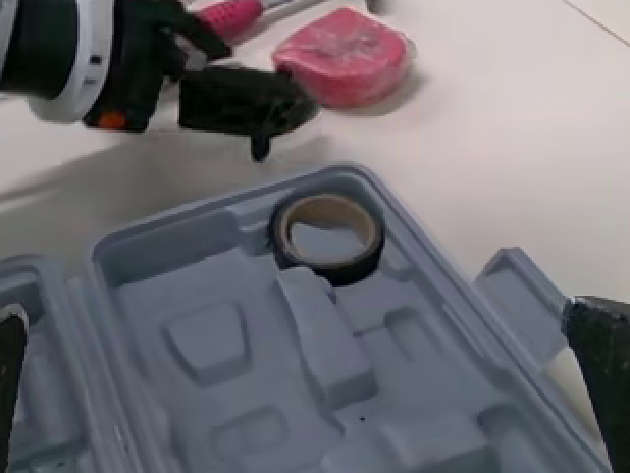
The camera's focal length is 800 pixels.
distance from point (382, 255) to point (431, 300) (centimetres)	2.7
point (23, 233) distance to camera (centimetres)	32.9
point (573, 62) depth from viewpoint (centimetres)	42.4
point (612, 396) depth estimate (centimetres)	9.5
